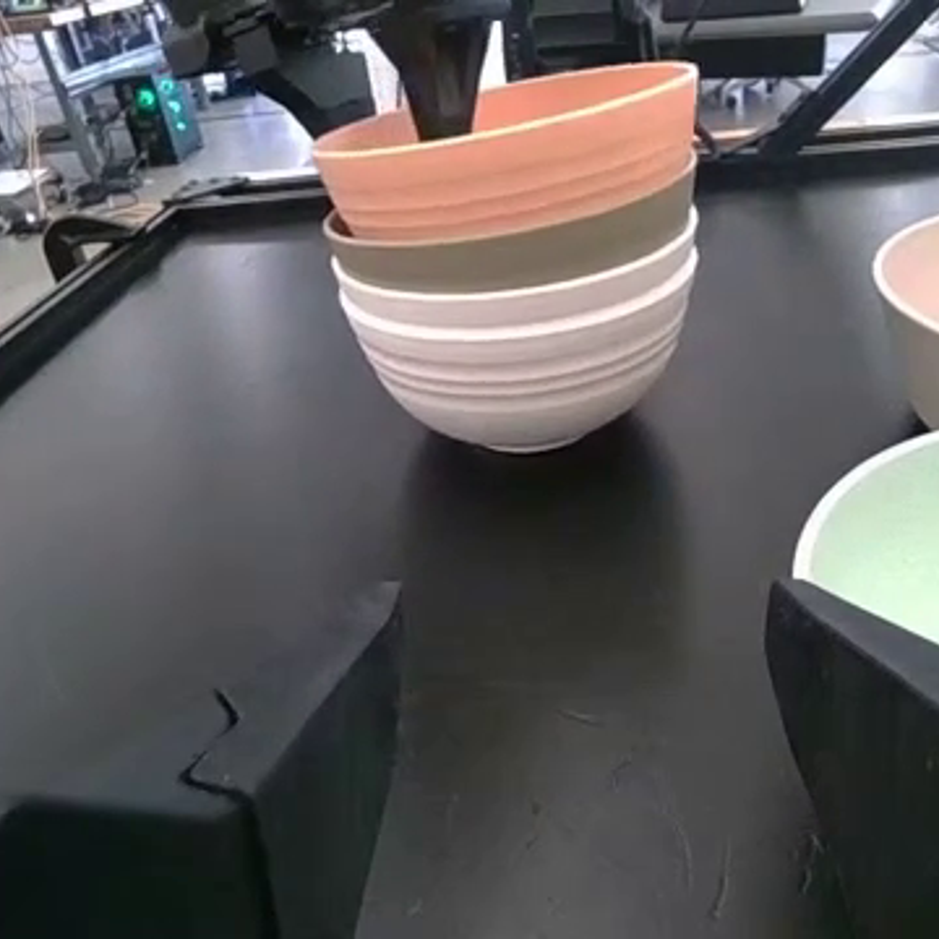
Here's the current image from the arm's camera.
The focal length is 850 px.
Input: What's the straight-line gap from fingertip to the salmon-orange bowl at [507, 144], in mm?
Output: about 195mm
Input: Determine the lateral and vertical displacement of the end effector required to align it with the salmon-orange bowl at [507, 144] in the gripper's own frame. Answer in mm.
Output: left: 12mm; up: 63mm
